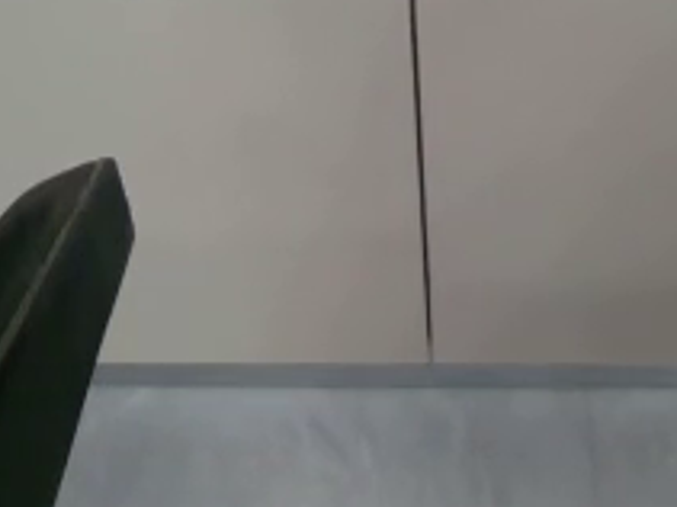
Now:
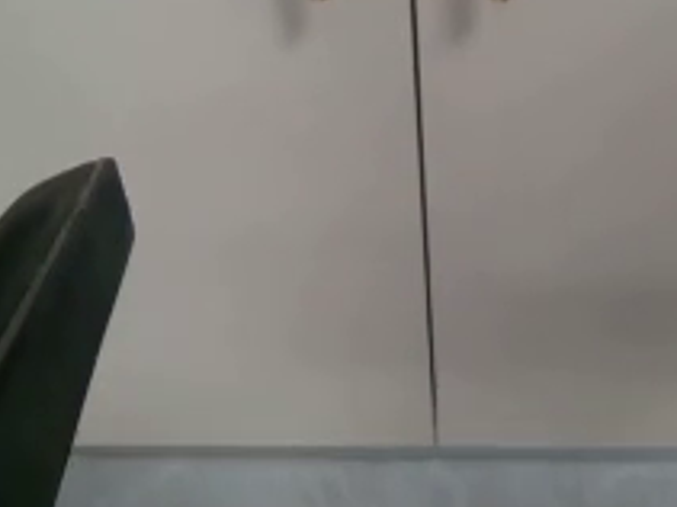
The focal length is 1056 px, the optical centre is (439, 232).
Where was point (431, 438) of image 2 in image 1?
[426, 355]
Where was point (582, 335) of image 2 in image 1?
[596, 216]
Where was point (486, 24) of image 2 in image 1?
out of view
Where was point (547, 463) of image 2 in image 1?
[553, 391]
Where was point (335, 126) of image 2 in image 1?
out of view
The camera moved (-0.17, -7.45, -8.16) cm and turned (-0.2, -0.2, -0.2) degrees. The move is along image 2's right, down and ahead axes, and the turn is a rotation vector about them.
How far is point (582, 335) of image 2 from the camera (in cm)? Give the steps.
Same point in image 1: (596, 216)
Lens distortion: small
Without the rotation = (596, 216) rotated by (0.2, 0.2, 0.2) degrees = (600, 213)
Parallax in y = 213 - 335 = -122 px
Pixels from centre = 213 - 232 = -19 px
Depth = (focal length · move down - pixels from centre · move ahead) / parallax = (1056 · (-7.45) - (-19) · (-8.16)) / (-122) = (-7867.2 - 155.04) / (-122) = -8022.24 / (-122) = 65.8 cm
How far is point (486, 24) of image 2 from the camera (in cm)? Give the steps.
Same point in image 1: out of view, so can't triangulate
Estimated depth ≈ 47.6 cm
